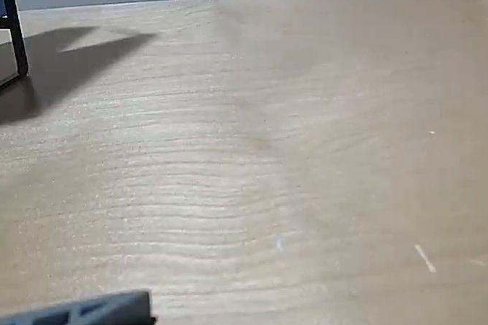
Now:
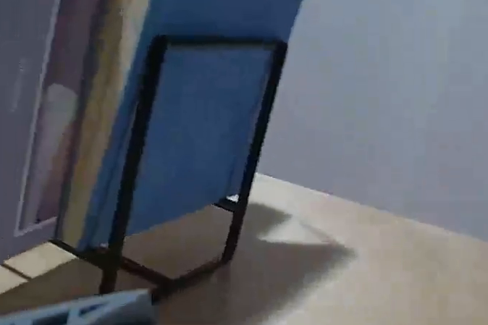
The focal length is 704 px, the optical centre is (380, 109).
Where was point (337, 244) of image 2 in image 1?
[139, 34]
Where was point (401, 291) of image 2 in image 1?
[200, 48]
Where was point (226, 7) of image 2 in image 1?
out of view
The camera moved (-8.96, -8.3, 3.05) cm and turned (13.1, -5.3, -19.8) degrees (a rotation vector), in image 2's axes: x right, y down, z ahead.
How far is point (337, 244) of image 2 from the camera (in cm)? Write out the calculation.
In image 1: (139, 34)
Lens distortion: small
With the camera's turn undone = (139, 34) rotated by (-13.1, 5.3, 19.8) degrees = (222, 129)
Shift in x = 222 - 337 = -115 px
Pixels from centre = 222 - 380 = -158 px
Depth = (focal length × move right - pixels from centre × move ahead) / shift = (704 × (-8.96) - (-158) × 3.05) / (-115) = (-6307.84 - (-481.9)) / (-115) = -5825.94 / (-115) = 50.7 cm
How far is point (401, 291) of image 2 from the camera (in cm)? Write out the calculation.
In image 1: (200, 48)
Lens distortion: small
With the camera's turn undone = (200, 48) rotated by (-13.1, 5.3, 19.8) degrees = (270, 161)
Shift in x = 270 - 401 = -131 px
Pixels from centre = 270 - 380 = -110 px
Depth = (focal length × move right - pixels from centre × move ahead) / shift = (704 × (-8.96) - (-110) × 3.05) / (-131) = (-6307.84 - (-335.5)) / (-131) = -5972.34 / (-131) = 45.6 cm
